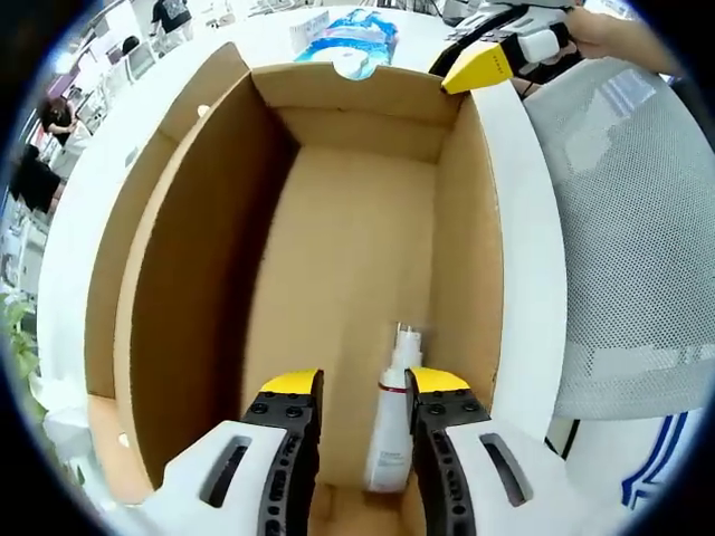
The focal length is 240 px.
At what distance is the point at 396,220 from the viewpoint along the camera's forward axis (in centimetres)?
17.6

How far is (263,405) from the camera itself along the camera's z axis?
7.1 cm

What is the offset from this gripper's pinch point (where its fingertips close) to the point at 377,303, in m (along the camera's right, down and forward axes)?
(0.011, -0.024, 0.036)

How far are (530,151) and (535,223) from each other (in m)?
0.111

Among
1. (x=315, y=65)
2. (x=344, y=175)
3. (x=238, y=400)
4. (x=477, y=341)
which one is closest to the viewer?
(x=477, y=341)

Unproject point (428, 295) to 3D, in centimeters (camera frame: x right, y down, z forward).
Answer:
(4.5, 2.1, 16.2)

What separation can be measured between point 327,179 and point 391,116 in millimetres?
72

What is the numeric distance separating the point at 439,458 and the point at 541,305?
0.185m

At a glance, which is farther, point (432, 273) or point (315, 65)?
point (432, 273)

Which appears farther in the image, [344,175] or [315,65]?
[344,175]

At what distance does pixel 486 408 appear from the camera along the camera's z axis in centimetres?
6.4

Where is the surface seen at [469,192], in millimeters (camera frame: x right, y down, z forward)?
(56, -39, 113)

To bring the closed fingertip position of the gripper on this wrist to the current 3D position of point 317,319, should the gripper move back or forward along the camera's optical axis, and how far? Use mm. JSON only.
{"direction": "forward", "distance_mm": 31}

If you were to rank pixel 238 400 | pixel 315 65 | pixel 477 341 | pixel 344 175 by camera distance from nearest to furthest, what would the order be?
pixel 477 341 → pixel 315 65 → pixel 238 400 → pixel 344 175

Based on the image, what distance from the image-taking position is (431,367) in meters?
0.132

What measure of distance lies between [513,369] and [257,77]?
0.297m

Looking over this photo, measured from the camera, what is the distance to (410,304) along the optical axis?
16.0 centimetres

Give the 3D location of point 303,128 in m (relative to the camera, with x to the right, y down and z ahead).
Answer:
(-0.052, -0.113, 0.168)

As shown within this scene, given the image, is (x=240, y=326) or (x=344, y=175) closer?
(x=240, y=326)

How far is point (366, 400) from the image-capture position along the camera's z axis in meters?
0.142

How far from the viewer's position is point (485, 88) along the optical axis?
0.816ft

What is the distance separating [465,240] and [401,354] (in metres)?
0.073

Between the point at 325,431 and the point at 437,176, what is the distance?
21.4cm

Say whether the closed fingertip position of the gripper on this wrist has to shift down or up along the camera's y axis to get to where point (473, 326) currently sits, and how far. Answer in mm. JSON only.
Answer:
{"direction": "up", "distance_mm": 24}

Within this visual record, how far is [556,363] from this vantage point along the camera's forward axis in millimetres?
154

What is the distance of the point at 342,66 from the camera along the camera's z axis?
18.6 cm

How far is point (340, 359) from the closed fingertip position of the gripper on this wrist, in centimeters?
3.1
